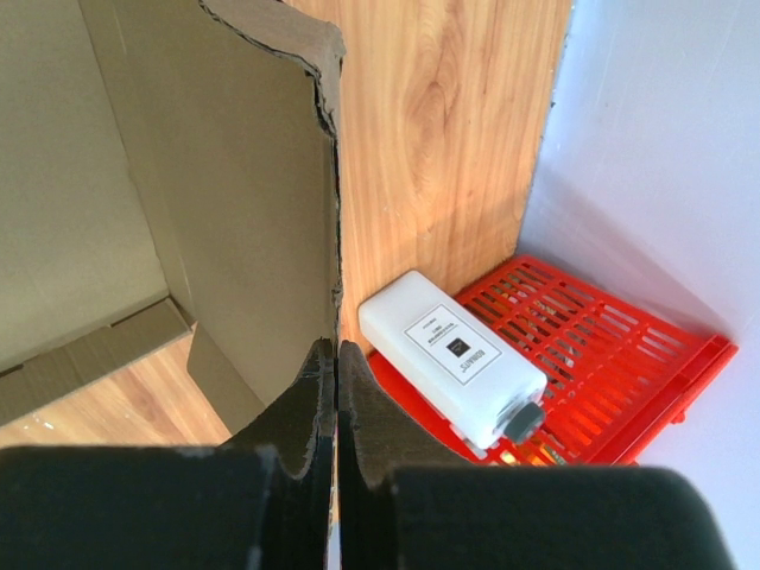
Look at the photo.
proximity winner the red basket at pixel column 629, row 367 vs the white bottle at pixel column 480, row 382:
The white bottle
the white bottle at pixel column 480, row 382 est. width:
8.1 centimetres
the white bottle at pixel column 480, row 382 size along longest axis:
17.8 centimetres
